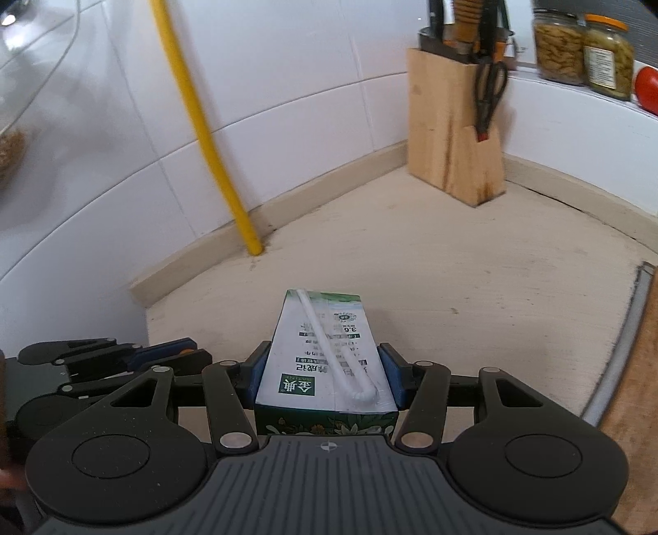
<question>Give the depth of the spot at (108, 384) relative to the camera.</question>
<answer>Around 127 mm</answer>
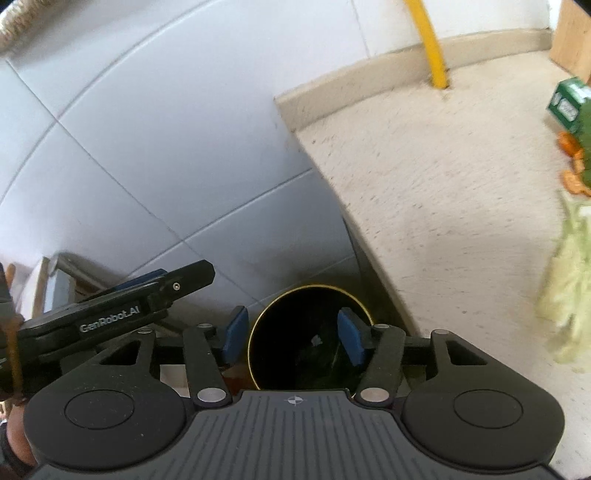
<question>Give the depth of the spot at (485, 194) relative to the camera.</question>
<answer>Around 170 mm</answer>
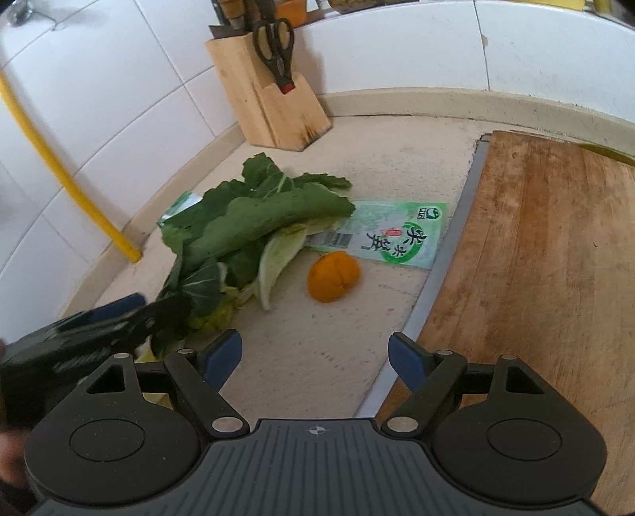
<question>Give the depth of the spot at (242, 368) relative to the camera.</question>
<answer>Around 223 mm</answer>
